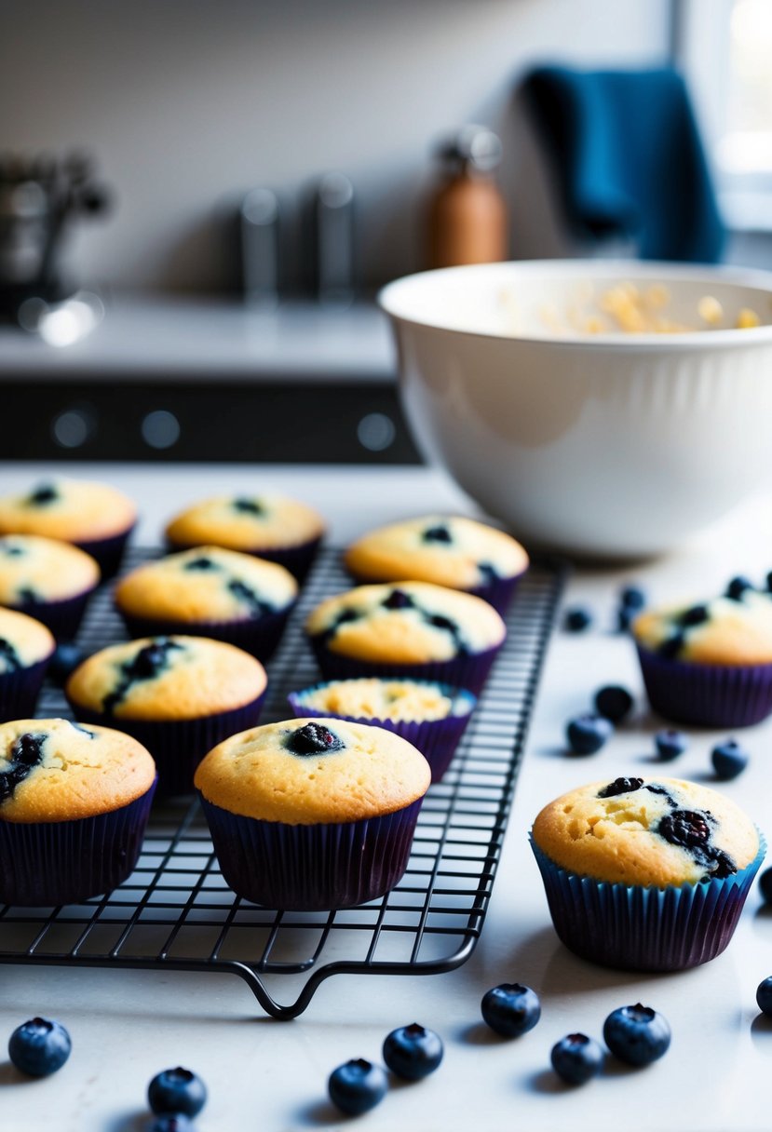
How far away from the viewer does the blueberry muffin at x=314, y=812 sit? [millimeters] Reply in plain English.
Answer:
In camera coordinates, the blueberry muffin at x=314, y=812 has a depth of 651 mm.
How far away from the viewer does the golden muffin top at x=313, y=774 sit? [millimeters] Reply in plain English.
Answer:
In camera coordinates, the golden muffin top at x=313, y=774 has a depth of 663 mm.
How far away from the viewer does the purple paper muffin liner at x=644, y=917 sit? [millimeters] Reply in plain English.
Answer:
In camera coordinates, the purple paper muffin liner at x=644, y=917 has a depth of 620 mm.
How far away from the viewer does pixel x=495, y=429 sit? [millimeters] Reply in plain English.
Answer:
In camera coordinates, pixel x=495, y=429 has a depth of 936 mm.
